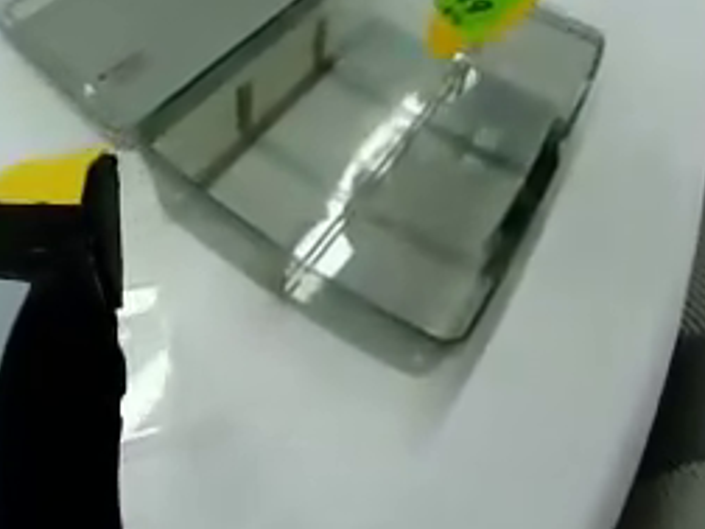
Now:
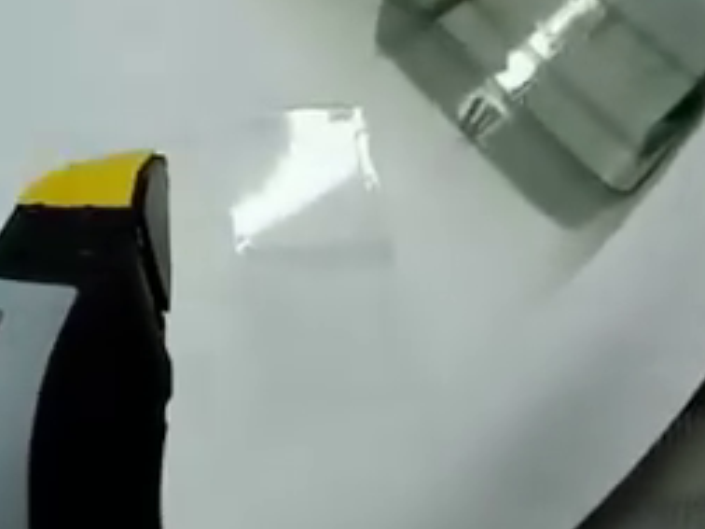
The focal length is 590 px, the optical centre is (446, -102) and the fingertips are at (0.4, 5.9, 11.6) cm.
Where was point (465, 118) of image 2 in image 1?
[275, 277]
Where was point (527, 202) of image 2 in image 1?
[366, 356]
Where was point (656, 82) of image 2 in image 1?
[483, 190]
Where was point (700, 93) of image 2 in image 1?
[526, 200]
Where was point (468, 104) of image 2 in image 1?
[265, 267]
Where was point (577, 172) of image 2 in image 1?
[403, 327]
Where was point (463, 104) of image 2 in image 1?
[268, 263]
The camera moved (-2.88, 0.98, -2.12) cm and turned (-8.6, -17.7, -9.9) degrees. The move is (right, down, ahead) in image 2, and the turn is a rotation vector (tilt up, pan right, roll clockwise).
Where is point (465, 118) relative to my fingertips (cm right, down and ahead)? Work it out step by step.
In image 1: (275, 277)
Lens distortion: too large to triangulate
Depth by eye ≈ 20.7 cm
Right of the camera ≈ 0.7 cm
Down from the camera ≈ 8.1 cm
From the fingertips = (right, down, depth) - fingertips = (0.7, 8.1, 20.7) - (0.4, 5.9, 11.6) = (0.3, 2.2, 9.1) cm
Would closing now pinch that exact spot? no
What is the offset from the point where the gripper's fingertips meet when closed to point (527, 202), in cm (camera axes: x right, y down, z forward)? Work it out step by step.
In image 1: (366, 356)
Lens distortion: too large to triangulate
Depth by eye ≈ 19.3 cm
Right of the camera ≈ 2.9 cm
Down from the camera ≈ 11.1 cm
From the fingertips = (right, down, depth) - fingertips = (2.9, 11.1, 19.3) - (0.4, 5.9, 11.6) = (2.5, 5.2, 7.7) cm
Would closing now pinch that exact spot? no
